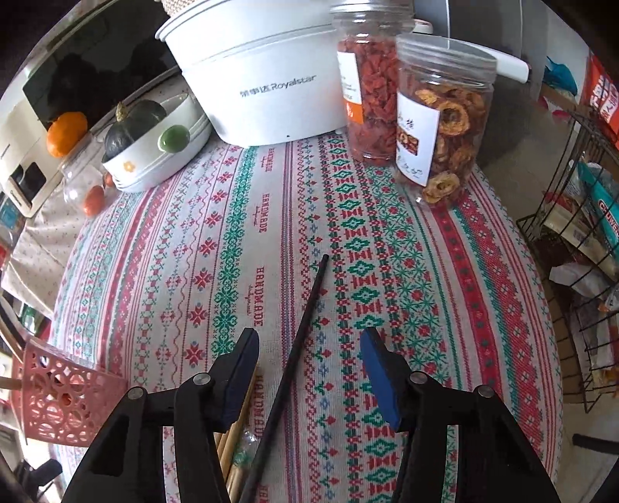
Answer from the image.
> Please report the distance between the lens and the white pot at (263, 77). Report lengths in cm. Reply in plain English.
The white pot at (263, 77) sits 14.1 cm from the camera.
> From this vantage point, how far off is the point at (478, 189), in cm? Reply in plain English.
In this image, the depth of the point at (478, 189) is roughly 15.6 cm.
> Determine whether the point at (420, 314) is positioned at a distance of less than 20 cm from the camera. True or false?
true
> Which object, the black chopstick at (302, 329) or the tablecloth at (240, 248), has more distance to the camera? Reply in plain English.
In terms of distance to the camera, between the black chopstick at (302, 329) and the tablecloth at (240, 248) the larger belongs to the tablecloth.
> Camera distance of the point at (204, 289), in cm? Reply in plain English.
The point at (204, 289) has a depth from the camera of 16.3 cm.
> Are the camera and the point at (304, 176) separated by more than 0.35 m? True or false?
false
